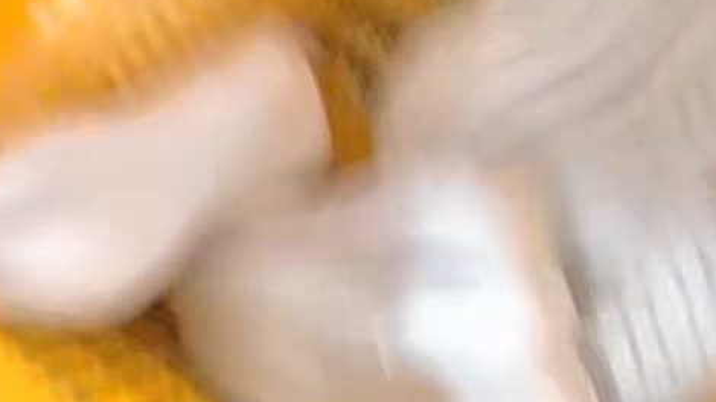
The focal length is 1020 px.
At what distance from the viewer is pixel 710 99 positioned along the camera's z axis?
704 mm

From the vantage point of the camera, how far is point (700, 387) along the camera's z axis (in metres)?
0.686

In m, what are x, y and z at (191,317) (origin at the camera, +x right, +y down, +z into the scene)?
(-0.112, 0.078, 0.680)

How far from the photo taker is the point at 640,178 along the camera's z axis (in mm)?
723

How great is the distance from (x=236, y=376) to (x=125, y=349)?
0.253 ft

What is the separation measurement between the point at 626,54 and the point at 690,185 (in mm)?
100

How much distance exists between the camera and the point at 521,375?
0.607 meters

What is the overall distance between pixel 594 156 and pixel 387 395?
0.746 ft

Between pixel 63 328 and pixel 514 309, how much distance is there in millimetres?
270

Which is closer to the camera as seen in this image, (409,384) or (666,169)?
(409,384)

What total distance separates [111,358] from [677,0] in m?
0.446

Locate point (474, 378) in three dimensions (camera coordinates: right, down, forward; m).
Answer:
(0.068, 0.104, 0.613)

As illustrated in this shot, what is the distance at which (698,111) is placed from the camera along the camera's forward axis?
70.7 cm

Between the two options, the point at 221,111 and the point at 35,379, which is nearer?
the point at 35,379

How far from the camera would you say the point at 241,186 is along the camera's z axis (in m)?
0.706

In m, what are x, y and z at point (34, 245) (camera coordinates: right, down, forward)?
(-0.191, 0.027, 0.591)

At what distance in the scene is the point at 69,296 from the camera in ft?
2.010

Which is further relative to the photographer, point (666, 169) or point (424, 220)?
point (666, 169)

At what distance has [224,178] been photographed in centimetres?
70.1

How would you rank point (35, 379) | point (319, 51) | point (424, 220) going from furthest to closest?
point (319, 51) > point (424, 220) > point (35, 379)

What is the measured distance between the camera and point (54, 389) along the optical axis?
57.6cm

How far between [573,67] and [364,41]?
254 millimetres

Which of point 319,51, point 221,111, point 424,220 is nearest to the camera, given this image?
point 424,220
